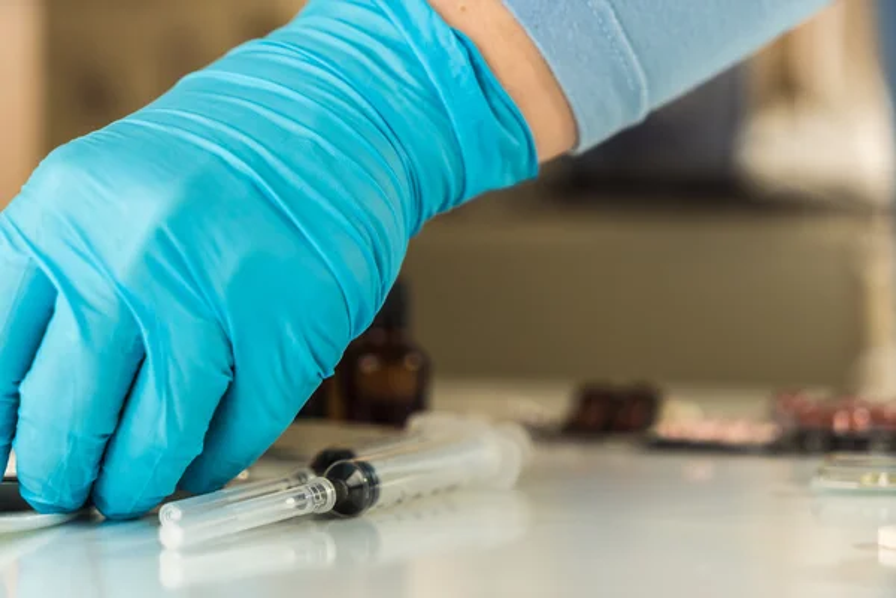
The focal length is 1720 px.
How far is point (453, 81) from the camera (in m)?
0.388
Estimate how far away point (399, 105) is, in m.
0.384
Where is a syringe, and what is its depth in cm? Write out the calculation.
Location: (371, 483)
Endpoints: (159, 534), (529, 444)
Size in pixels = √((529 − 159)² + (534 − 444)²) = 381 px
Actual size ≈ 8.5 cm
Distance from the camera = focal length × actual size / size in pixels = 1720 × 8.5 / 381 = 38.4 cm
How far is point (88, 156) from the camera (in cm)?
34.9
